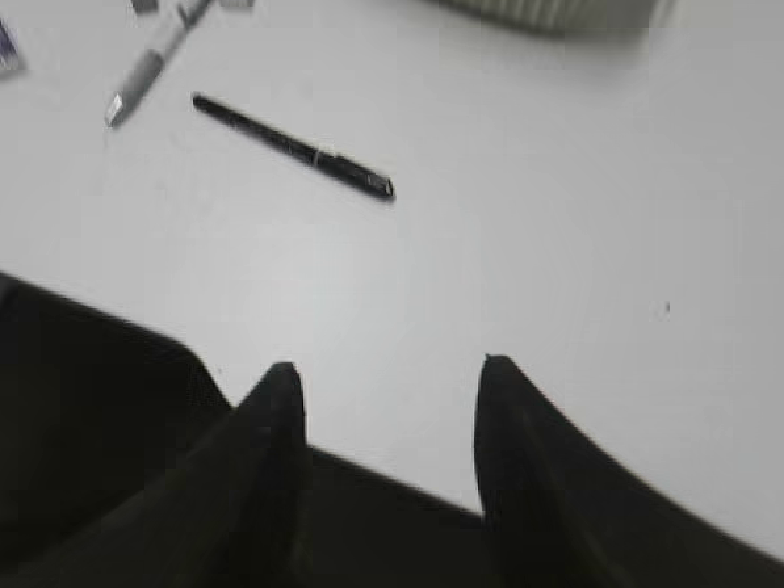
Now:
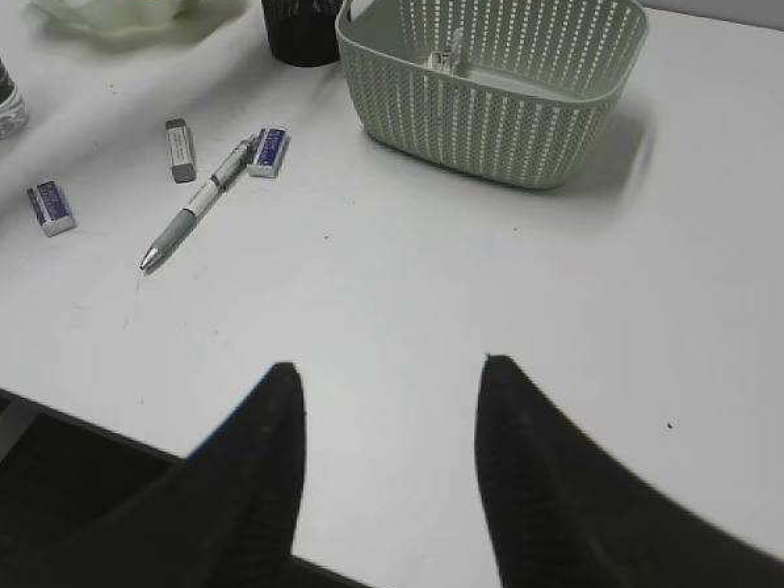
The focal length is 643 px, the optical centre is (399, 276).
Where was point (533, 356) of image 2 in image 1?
[533, 224]
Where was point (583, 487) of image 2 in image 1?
on the gripper
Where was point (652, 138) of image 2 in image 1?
out of view
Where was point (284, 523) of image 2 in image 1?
on the gripper
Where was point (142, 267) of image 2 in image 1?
[108, 121]
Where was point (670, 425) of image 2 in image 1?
[668, 304]
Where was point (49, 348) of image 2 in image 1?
[13, 207]
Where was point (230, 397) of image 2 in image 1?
[214, 264]
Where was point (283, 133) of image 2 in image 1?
out of view
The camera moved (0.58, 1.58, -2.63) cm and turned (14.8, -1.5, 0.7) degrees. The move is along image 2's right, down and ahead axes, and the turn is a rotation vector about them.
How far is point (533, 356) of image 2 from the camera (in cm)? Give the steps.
In image 1: (533, 224)
Lens distortion: small
Corrected for the turn = (533, 224) rotated by (-14.8, 1.5, -0.7) degrees = (553, 390)
Shift in y = 390 − 356 = 34 px
Pixels from centre = 390 − 276 = 114 px
Depth = (focal length × move down − pixels from centre × move ahead) / shift = (643 × 1.58 − 114 × (-2.63)) / 34 = (1015.94 − (-299.82)) / 34 = 1315.76 / 34 = 38.7 cm
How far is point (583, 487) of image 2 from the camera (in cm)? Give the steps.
In image 1: it moves with the camera, so can't triangulate
Depth by eye ≈ 7.8 cm
